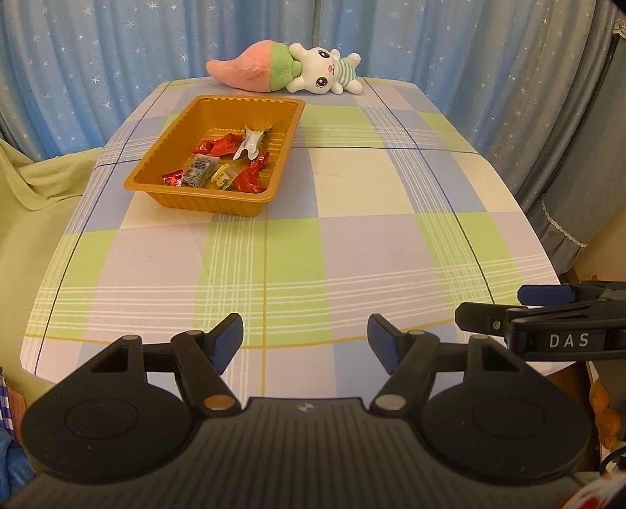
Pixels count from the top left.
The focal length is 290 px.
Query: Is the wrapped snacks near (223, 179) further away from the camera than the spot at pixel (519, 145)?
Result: No
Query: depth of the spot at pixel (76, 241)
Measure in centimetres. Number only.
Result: 34.9
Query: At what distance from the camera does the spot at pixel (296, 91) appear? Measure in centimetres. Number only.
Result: 63.3
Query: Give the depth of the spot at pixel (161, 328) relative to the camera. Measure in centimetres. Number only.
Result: 28.8
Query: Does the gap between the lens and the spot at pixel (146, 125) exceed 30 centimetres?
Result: Yes
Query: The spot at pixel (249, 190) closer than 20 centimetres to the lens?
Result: No
